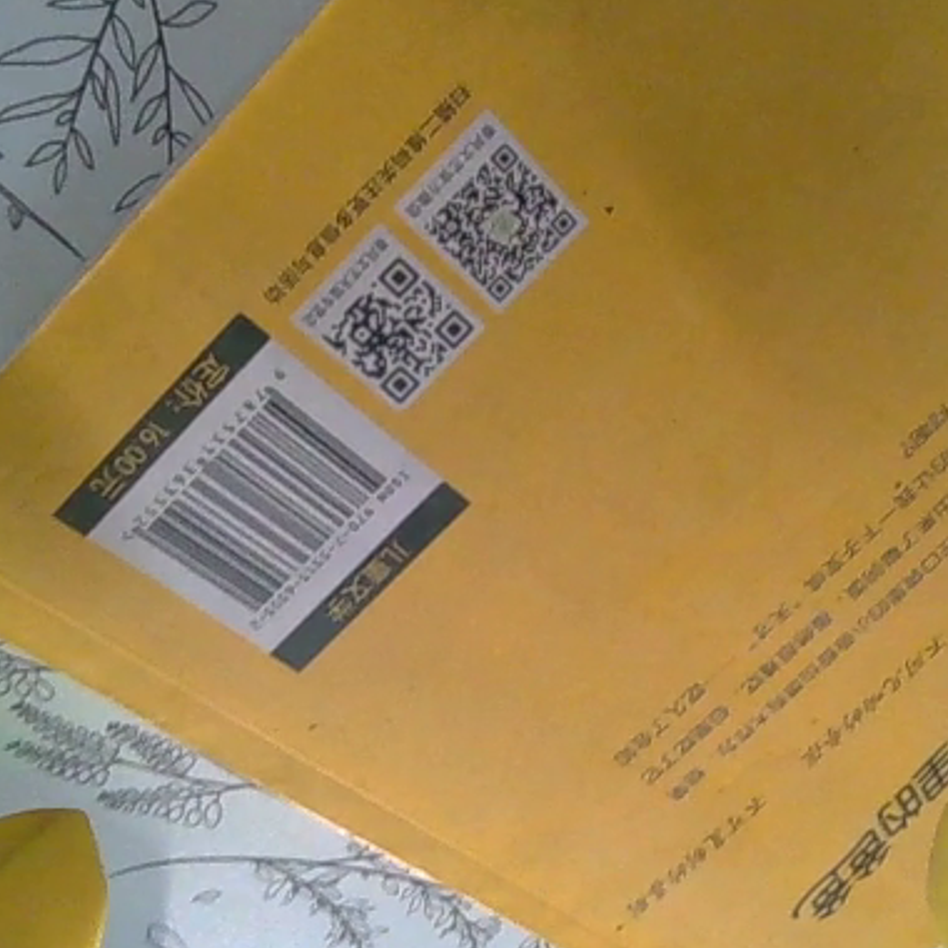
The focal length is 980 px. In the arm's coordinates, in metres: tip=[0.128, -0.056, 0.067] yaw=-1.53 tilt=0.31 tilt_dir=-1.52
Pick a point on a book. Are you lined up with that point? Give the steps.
Book: pixel (689, 465)
Where the gripper would land: (410, 604)
Error right in the picture ~ 0.041 m
Error up in the picture ~ 0.015 m
Picture right, in the arm's axes = (cos(yaw), sin(yaw)) = (cos(-1.53), sin(-1.53)) = (0.041, -0.999)
Picture up, in the arm's axes = (-sin(yaw), cos(yaw)) = (0.999, 0.041)
Move = error right * picture right + error up * picture up = 0.041 * (0.041, -0.999) + 0.015 * (0.999, 0.041) = (0.017, -0.040) m
Goal = tip + move = (0.128, -0.056) + (0.017, -0.040) = (0.145, -0.096) m
Distance to move = sqrt(0.017**2 + (-0.040)**2) = 0.043 m
Lined up (within 0.02 m)? 0.043 >= 0.02, so no
